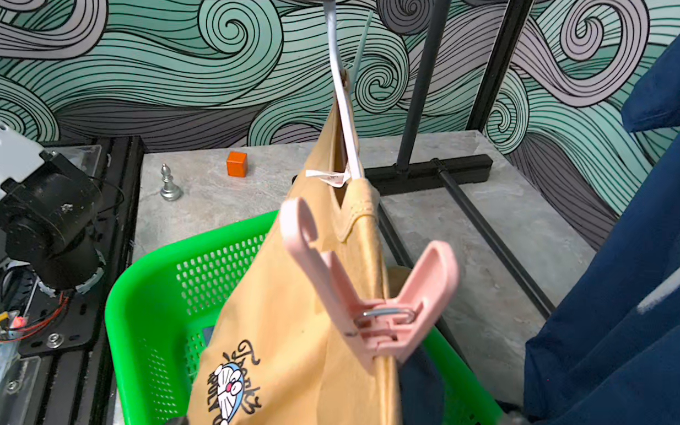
1. depth from camera for the chest logo near (231, 394)
[1] 234 mm
[2] 119 mm
[1] 234 mm
2. Distance of point (391, 410) from the lens?
[1] 277 mm
[2] 463 mm
[3] 165 mm
[4] 99 mm
[4] 99 mm
3. Where along the depth axis is point (545, 15), counting from the camera?
[1] 367 mm
[2] 189 mm
[3] 715 mm
[4] 97 mm
[3] 715 mm
4. Is the camera more than 200 mm away from point (64, 320)?
[1] Yes
[2] No
[1] Yes
5. How far does point (52, 265) lie from the point of view of this shot?
[1] 845 mm
[2] 1762 mm
[3] 194 mm
[4] 405 mm
[4] 405 mm
6. depth from camera for point (210, 170)
[1] 655 mm
[2] 383 mm
[3] 225 mm
[1] 655 mm
